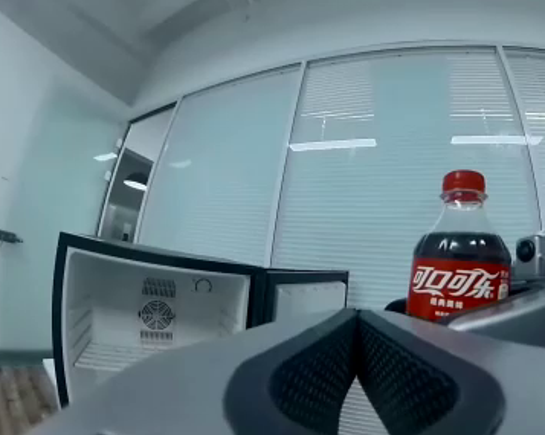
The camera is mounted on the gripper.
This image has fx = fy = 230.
Could you estimate how far the bottle near (460, 257) is from the camera, in millimeters? A rough figure will do. Answer in JSON. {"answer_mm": 84}
Can you tell if point (409, 35) is closer to the camera than point (542, 81)? Answer in JSON. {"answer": false}
How far from the camera would you say point (339, 286) is, in millimeters? A rough figure will do. Answer in JSON. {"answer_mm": 744}
Next, the distance between point (162, 64) and point (542, 81). Report lengths in millimeters. A rough figure will do. Answer in JSON. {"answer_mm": 3128}
Which is nearest the camera out of point (333, 67) and point (492, 80)? Answer in JSON. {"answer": "point (492, 80)"}
Farther one, point (191, 278) or point (162, 64)? Answer in JSON. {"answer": "point (162, 64)"}
How far from point (333, 67) is the bottle near (460, 257), in millimeters? A rough figure will do. Answer in JSON. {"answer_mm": 1335}
